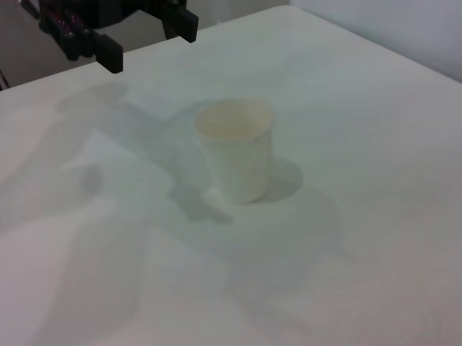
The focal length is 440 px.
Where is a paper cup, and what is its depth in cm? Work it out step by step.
Pixel: (233, 129)
Opposite edges: (230, 202), (235, 99)
Apparent size = √((235 - 230)² + (202 - 99)²) = 103 px
Physical size ≈ 9.8 cm
Depth = focal length · physical size / apparent size = 440 · 9.8 / 103 = 41.9 cm
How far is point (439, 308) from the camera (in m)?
0.317
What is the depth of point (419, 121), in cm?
49.5
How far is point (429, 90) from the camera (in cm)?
54.3
